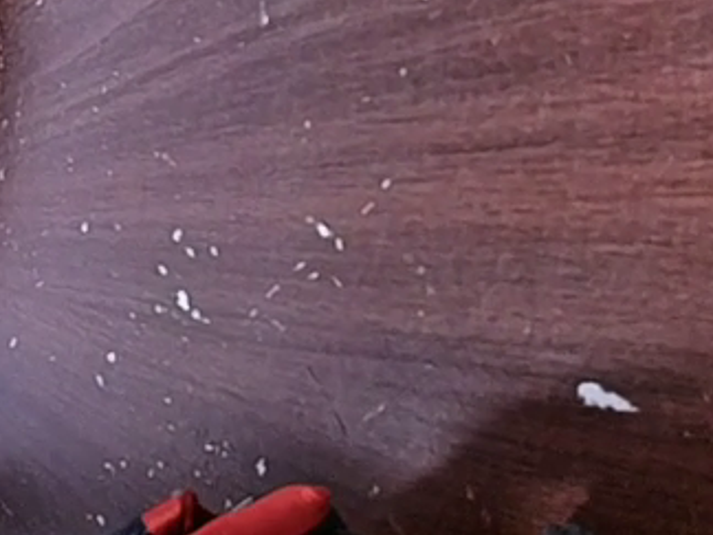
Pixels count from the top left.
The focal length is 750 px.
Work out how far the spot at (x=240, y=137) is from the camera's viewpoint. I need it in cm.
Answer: Roughly 15.8 cm.
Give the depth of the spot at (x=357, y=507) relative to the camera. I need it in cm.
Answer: Roughly 12.8 cm.
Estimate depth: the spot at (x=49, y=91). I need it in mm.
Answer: Roughly 246 mm.
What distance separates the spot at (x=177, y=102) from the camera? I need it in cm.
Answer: Roughly 17.9 cm.
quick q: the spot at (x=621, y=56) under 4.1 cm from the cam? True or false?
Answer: False.
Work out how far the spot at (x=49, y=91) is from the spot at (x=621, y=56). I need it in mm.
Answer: Roughly 213 mm.
